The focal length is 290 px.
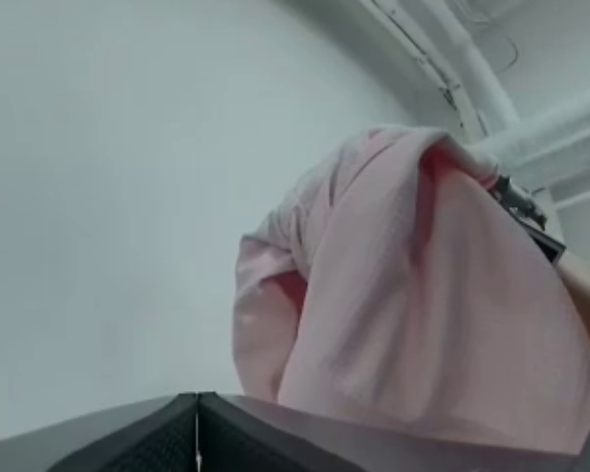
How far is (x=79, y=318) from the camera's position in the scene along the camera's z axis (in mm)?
397

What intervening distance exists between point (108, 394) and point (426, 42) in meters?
1.947

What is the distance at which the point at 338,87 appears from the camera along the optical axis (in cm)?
126.2

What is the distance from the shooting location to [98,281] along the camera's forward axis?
43.8 cm

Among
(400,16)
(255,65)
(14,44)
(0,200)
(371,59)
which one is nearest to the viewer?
(0,200)

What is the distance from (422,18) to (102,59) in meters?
1.505

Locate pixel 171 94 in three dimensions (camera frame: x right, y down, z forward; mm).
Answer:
(-294, -368, 667)

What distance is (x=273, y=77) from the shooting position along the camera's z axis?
3.197 ft

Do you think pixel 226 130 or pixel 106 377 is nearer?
pixel 106 377

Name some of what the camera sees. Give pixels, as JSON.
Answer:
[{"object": "pink cloth", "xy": [432, 316]}]

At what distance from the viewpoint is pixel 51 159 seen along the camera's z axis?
0.429 meters

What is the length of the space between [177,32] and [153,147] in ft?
1.509

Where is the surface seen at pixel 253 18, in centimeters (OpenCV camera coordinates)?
(-11.1, -87.1, 104.4)

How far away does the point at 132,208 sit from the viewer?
52.0cm

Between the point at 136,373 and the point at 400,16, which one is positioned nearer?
the point at 136,373

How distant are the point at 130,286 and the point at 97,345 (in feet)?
0.408

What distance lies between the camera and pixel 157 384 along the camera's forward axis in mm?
459

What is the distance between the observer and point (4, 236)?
34.0cm
